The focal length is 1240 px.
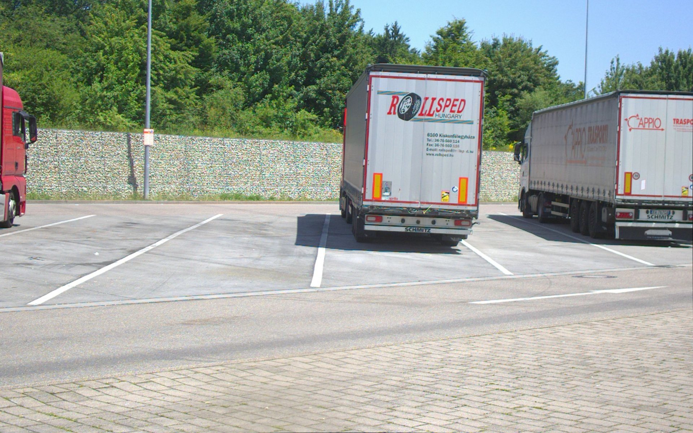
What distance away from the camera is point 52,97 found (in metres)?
48.4

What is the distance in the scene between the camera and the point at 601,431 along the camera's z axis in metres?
7.42

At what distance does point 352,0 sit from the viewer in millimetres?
62080

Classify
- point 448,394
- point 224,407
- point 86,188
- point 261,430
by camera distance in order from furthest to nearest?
point 86,188
point 448,394
point 224,407
point 261,430

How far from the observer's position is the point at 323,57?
59.5 m

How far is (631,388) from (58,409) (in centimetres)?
402

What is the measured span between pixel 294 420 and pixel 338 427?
30cm

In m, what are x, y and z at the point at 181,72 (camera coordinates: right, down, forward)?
(-6.98, -5.96, 53.08)

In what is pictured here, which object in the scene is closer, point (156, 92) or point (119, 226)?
point (119, 226)

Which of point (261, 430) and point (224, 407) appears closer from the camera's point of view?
point (261, 430)

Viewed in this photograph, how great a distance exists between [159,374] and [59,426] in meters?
1.71

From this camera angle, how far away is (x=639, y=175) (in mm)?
31894

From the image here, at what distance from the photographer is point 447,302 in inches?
652

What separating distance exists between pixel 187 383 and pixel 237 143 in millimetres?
43690

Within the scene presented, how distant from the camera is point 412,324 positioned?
1363 cm

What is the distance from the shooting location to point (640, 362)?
33.4ft

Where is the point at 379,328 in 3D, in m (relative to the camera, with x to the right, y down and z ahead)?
(0.37, 1.23, 13.18)

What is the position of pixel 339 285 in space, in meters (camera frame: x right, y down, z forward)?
(-0.07, 1.14, 19.26)

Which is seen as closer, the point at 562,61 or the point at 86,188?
the point at 86,188

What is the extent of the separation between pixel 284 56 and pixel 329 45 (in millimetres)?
3056

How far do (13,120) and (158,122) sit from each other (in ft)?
62.7

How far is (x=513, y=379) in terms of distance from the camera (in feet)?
29.9

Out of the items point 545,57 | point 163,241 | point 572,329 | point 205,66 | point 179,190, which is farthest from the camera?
point 545,57
